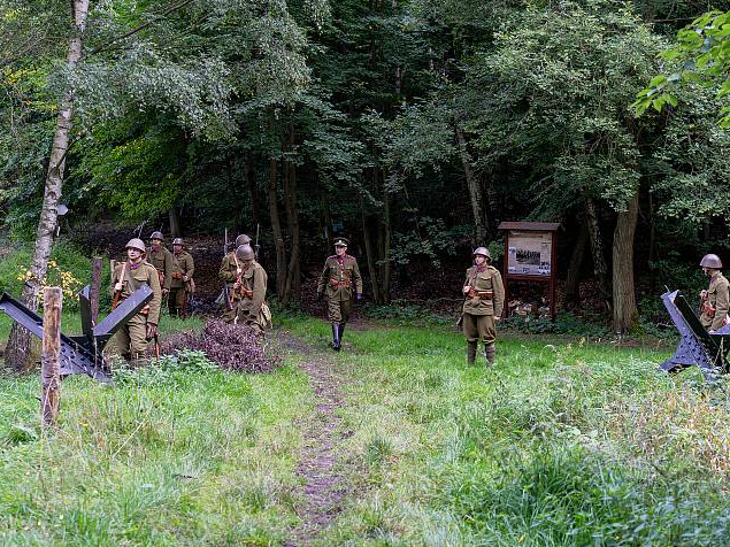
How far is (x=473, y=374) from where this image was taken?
1118 centimetres

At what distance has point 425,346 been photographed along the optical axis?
1583cm

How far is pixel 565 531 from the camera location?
16.2 ft

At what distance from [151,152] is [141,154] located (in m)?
0.30

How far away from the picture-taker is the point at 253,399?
9080mm

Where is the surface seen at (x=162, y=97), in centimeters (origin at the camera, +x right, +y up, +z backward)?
(-345, 301, -1306)

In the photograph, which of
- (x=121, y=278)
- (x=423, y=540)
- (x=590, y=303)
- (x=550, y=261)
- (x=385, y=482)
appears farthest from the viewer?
(x=590, y=303)

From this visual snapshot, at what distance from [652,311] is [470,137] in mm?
6701

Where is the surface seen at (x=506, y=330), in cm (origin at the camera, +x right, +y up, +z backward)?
(347, -139, -1861)

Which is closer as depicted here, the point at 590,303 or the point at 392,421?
the point at 392,421

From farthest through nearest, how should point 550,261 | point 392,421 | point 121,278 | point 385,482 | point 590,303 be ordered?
point 590,303, point 550,261, point 121,278, point 392,421, point 385,482

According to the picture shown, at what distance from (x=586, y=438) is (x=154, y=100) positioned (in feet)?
32.1

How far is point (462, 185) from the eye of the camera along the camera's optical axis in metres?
24.9

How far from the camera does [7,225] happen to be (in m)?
31.2

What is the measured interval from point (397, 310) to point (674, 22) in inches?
405

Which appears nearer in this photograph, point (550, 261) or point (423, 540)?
point (423, 540)

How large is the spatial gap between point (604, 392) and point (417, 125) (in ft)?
36.8

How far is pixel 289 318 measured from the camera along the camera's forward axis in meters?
20.6

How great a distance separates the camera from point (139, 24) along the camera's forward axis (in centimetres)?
1463

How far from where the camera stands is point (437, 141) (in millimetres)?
17592

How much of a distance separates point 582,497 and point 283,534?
6.73ft

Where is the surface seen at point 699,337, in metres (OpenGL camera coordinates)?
(4.11, -0.78, -9.27)

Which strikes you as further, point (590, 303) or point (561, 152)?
point (590, 303)
